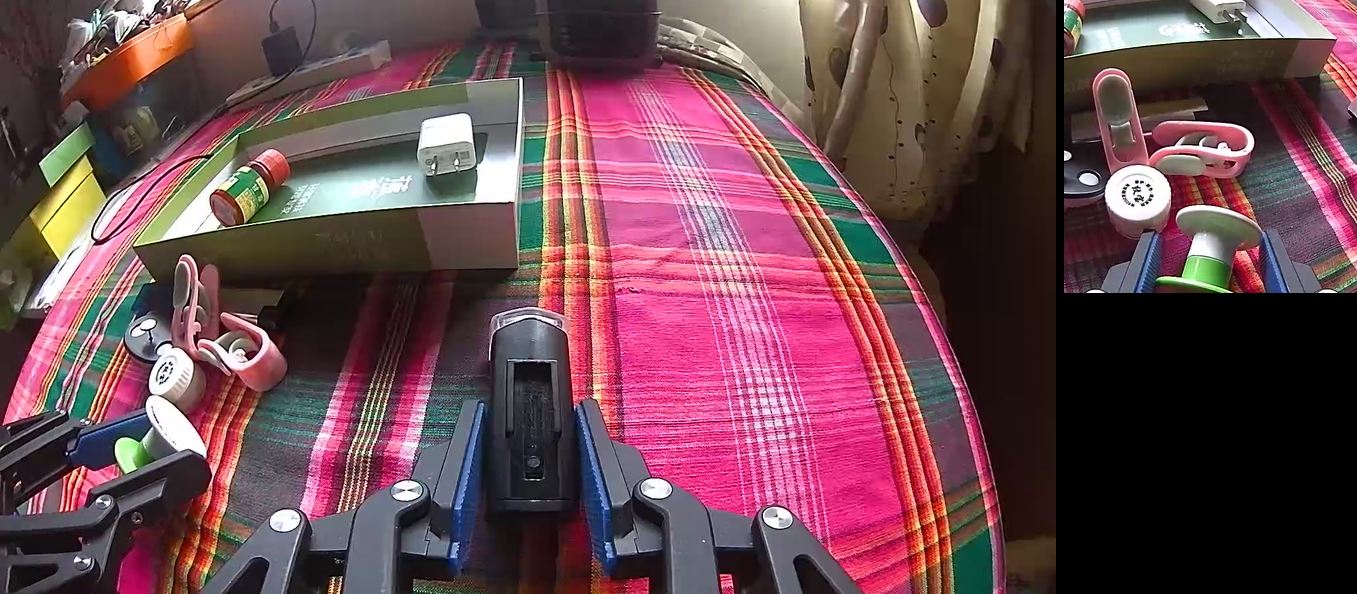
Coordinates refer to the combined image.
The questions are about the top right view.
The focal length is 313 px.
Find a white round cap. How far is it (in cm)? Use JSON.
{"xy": [1138, 194], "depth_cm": 12.1}
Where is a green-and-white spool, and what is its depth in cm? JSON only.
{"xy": [1208, 259], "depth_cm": 10.3}
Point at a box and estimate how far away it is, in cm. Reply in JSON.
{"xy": [1191, 63], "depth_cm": 16.8}
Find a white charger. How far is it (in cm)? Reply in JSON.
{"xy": [1216, 3], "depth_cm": 23.0}
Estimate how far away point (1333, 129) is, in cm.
19.0
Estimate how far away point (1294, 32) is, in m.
0.238
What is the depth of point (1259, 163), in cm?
16.4
